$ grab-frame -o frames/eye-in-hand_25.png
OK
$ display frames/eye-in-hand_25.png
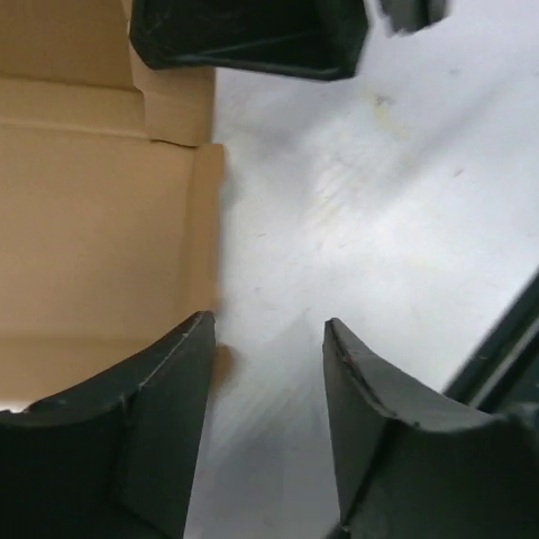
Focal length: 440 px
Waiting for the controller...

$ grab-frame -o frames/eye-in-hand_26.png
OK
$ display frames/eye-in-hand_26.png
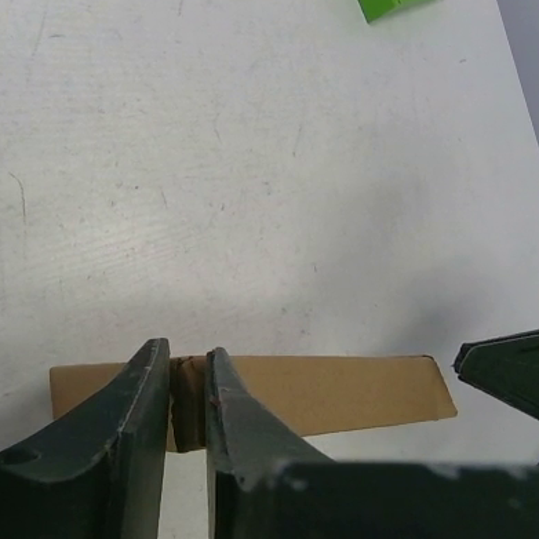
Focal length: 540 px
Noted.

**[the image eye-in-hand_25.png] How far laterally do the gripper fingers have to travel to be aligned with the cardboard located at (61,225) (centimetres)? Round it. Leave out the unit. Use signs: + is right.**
-8

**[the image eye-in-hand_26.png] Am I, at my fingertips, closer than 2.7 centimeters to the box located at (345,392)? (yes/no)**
No.

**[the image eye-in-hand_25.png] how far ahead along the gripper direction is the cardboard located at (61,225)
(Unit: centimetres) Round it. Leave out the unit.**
4

